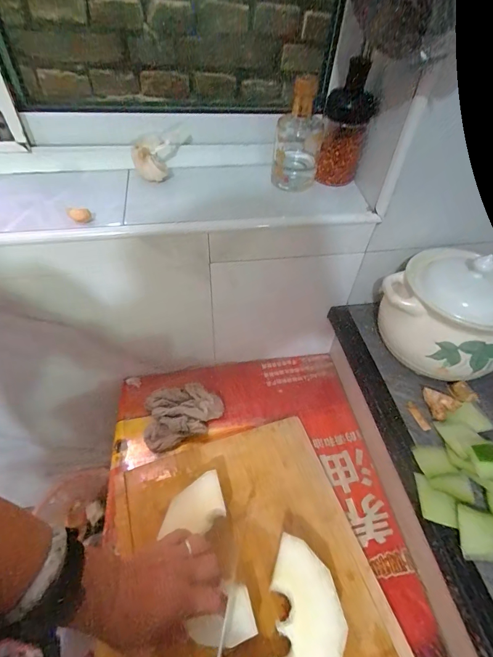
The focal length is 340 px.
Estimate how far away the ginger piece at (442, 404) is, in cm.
45.7
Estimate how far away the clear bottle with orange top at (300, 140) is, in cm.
47.3
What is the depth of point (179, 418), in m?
0.548
